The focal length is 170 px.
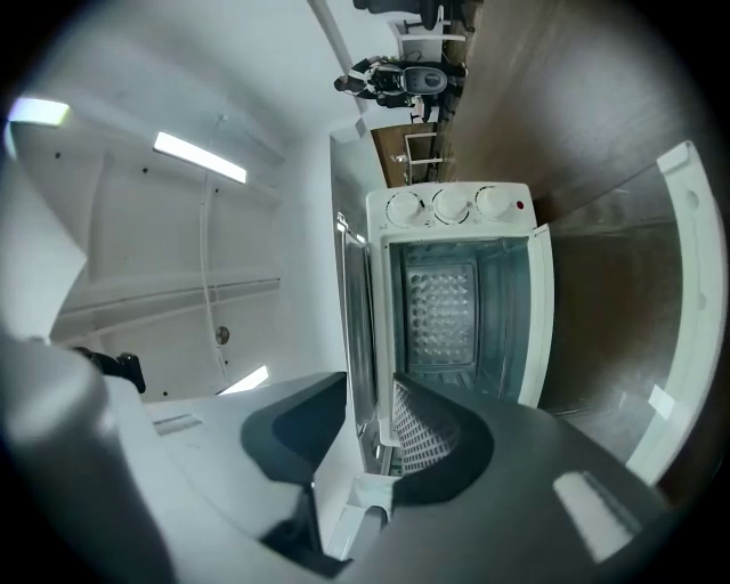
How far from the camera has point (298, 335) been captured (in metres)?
2.96

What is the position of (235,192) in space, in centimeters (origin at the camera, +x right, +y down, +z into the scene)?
(-207.2, -153.5, 209.1)

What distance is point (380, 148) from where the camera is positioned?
10.187 ft

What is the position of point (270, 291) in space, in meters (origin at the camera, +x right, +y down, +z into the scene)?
(-1.743, 0.031, 2.865)

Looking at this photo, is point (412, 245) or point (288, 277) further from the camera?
point (288, 277)

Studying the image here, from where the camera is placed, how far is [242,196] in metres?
2.23

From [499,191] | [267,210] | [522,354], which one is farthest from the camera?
[267,210]

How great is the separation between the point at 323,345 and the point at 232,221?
2.51m

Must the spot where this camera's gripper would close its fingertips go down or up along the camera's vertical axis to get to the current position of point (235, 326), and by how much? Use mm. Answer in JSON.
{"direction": "down", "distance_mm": 495}

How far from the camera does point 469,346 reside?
15.36 inches

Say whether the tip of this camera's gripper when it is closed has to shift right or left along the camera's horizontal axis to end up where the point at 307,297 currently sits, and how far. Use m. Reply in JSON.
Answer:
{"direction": "left", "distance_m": 1.031}

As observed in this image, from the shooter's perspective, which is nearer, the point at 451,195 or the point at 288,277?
the point at 451,195

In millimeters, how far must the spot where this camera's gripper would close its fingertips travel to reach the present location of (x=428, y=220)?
203

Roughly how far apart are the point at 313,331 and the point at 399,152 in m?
4.23

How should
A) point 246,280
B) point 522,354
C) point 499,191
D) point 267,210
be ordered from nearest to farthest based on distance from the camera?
point 499,191 → point 522,354 → point 246,280 → point 267,210

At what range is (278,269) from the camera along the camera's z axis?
114.80 inches

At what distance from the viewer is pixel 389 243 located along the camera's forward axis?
23.8cm

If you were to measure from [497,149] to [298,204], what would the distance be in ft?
10.35

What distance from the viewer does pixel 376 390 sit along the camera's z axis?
242mm

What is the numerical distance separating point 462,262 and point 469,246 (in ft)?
0.40

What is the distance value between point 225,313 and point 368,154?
3.99 meters

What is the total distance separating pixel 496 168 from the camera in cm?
27.8

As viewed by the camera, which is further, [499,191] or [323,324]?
[323,324]

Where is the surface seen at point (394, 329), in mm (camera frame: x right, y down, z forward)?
(39, 57, 245)

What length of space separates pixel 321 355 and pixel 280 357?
83.5cm

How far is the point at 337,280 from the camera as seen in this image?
9.067ft

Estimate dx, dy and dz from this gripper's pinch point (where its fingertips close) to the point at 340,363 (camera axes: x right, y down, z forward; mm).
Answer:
(-470, 1251, 2778)
